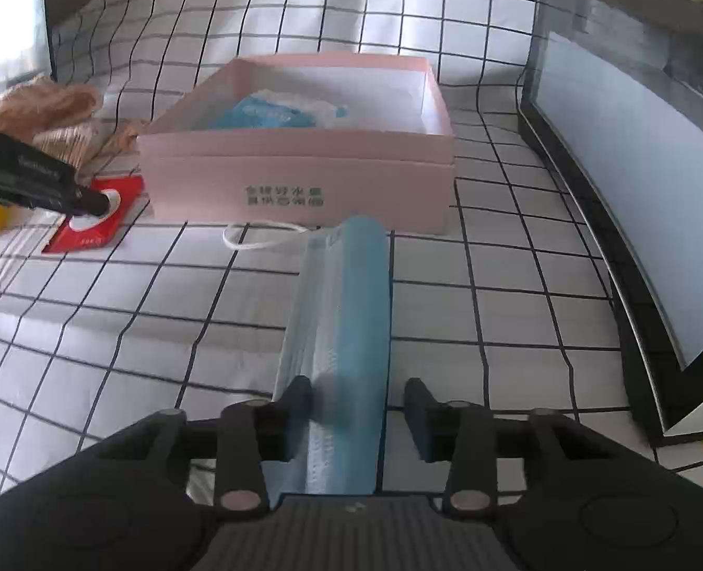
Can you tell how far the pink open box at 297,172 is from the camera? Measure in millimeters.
Roughly 218 millimeters.
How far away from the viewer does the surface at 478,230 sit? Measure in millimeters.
I'd say 249 millimeters.
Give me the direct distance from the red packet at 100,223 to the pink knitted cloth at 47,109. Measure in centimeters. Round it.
About 19 centimeters, straight-line.
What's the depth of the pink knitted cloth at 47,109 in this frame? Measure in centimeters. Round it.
I'd say 28 centimeters.
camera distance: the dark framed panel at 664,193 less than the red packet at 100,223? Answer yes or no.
Yes
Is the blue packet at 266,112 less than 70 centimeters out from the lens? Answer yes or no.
Yes
